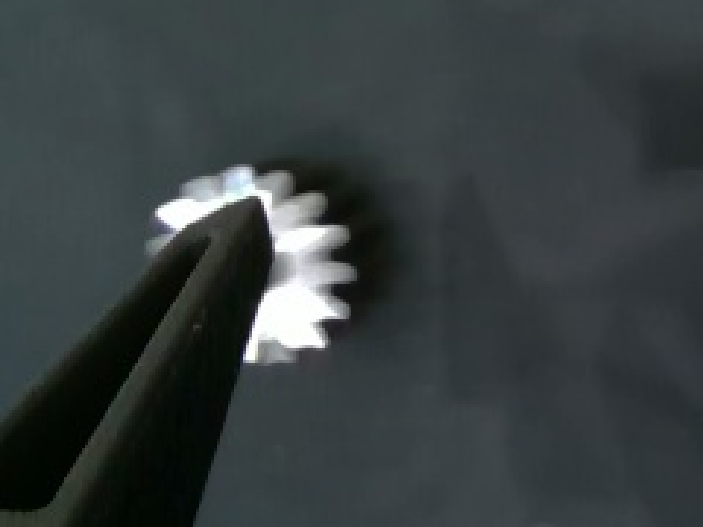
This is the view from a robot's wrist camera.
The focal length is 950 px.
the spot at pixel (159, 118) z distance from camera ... 9.2 inches
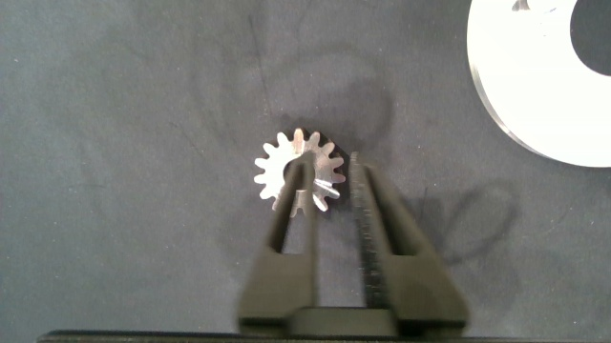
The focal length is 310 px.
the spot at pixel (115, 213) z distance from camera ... 7.0 inches
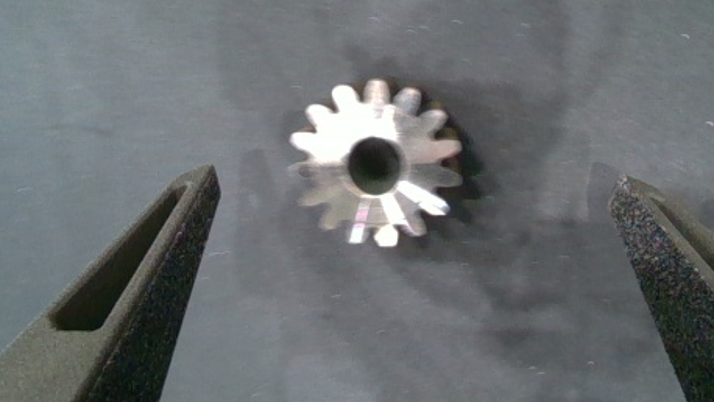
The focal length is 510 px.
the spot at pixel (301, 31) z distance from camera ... 5.7 inches
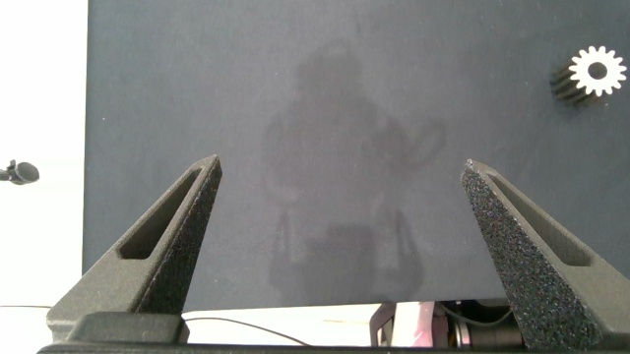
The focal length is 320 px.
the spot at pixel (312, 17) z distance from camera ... 12.2 inches
